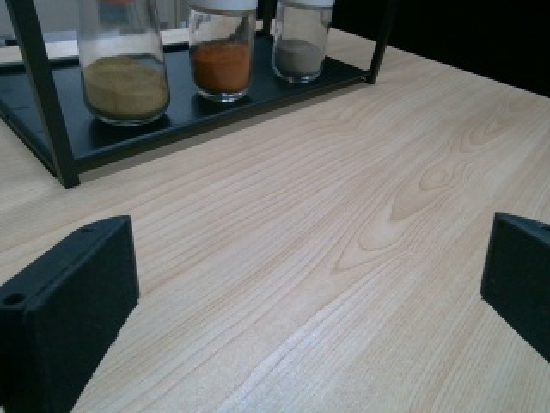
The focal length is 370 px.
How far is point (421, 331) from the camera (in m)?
0.19
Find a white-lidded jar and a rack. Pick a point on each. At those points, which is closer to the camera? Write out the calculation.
White-lidded jar: at (303, 16), depth ~ 38.5 cm
Rack: at (35, 92), depth ~ 21.2 cm
Comparison: 21.2 < 38.5
Closer to the camera: rack
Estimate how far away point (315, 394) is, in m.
0.16
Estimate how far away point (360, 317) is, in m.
0.19
